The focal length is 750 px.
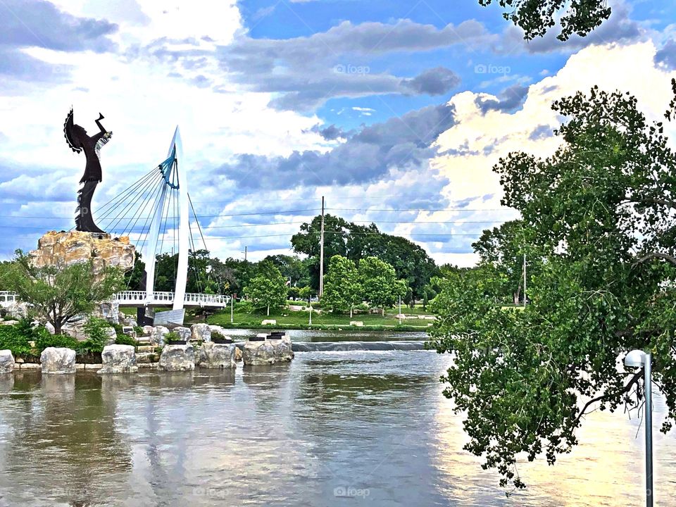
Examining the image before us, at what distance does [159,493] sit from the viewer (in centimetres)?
1262

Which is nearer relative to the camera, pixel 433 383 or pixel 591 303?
pixel 591 303

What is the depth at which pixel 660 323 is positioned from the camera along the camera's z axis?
8039 millimetres

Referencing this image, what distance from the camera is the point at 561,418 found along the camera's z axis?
8625 millimetres

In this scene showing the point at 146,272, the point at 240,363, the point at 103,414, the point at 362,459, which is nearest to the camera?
the point at 362,459

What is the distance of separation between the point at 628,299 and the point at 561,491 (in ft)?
17.3

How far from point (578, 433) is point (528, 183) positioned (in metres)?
10.1

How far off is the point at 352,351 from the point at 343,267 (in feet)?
107

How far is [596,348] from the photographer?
28.8 ft

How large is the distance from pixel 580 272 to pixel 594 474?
265 inches

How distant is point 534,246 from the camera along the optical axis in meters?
9.89

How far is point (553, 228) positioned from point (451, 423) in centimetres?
1111

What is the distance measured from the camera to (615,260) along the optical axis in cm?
924

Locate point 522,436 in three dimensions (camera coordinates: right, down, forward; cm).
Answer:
(223, 220, 901)

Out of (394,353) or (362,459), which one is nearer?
(362,459)

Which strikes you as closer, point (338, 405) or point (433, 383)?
point (338, 405)

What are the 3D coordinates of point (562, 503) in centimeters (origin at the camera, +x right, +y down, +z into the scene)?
(369, 410, 1224)

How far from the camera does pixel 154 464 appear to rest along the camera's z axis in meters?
14.6

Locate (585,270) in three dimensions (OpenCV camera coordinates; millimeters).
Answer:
(3009, 201, 9078)

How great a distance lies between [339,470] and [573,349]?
6953 millimetres

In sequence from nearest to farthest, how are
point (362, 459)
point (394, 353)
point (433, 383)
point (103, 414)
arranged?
1. point (362, 459)
2. point (103, 414)
3. point (433, 383)
4. point (394, 353)

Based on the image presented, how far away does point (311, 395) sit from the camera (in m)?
24.5

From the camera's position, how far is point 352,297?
7425cm
